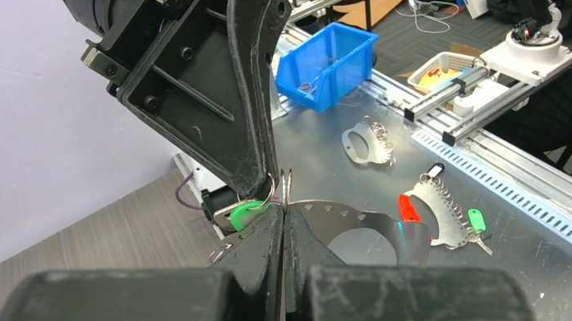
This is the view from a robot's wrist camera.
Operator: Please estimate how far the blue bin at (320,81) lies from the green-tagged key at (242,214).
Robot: about 73.0cm
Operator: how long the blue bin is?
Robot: about 26.9cm
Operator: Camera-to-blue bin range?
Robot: about 83.9cm
